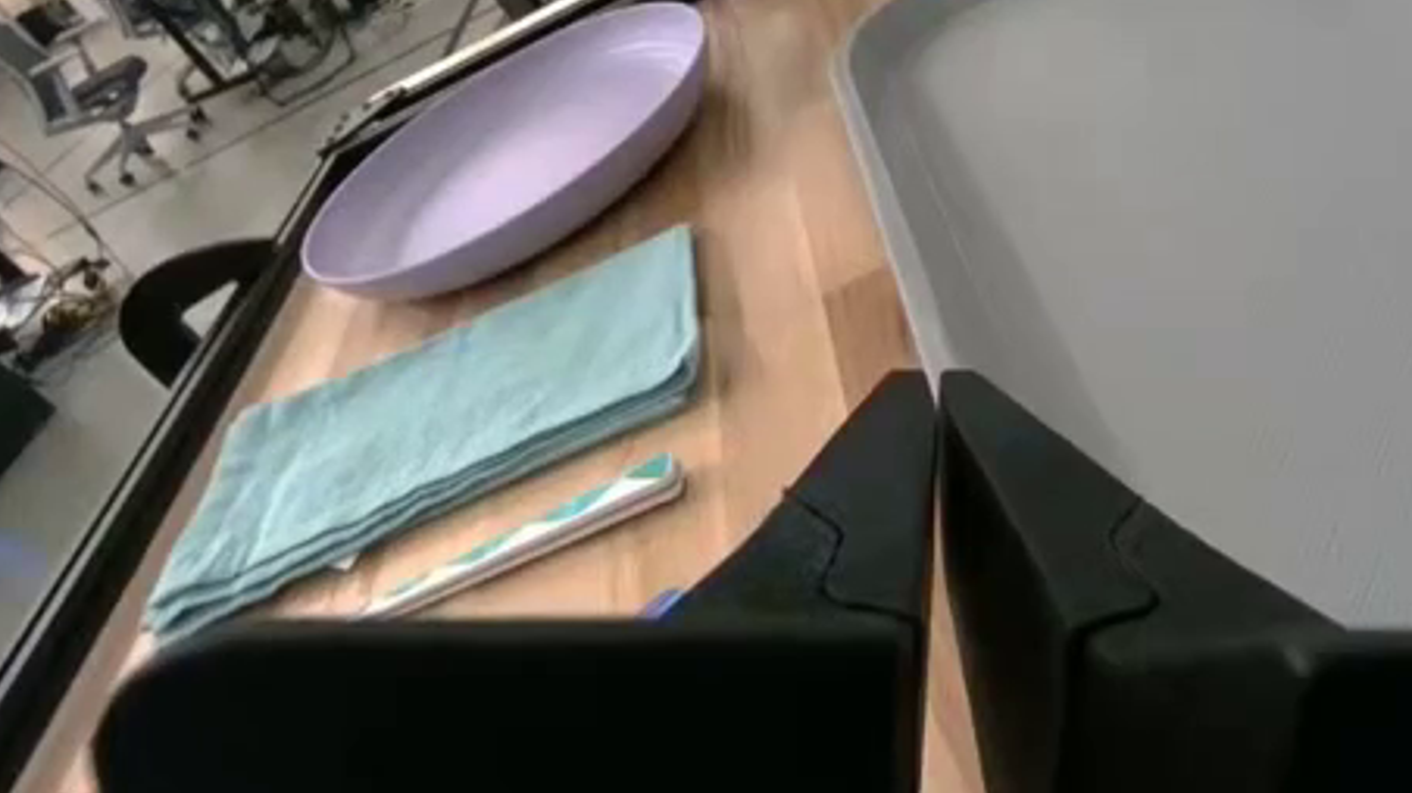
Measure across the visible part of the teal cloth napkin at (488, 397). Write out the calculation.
Real span ≈ 23.3 cm
Opposite edges: (183, 537), (695, 304)
Span in the image = sqrt((695 - 183)^2 + (537 - 304)^2) = 563 px
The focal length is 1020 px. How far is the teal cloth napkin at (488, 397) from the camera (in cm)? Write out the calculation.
Distance from the camera = focal length * real span / span in the image = 1020 * 23.3 / 563 = 42.2 cm
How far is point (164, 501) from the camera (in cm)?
45.9
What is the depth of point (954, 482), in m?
0.088
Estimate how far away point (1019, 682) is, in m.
0.074
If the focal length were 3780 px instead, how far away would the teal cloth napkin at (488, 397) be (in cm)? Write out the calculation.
Distance from the camera = focal length * real span / span in the image = 3780 * 23.3 / 563 = 156.4 cm
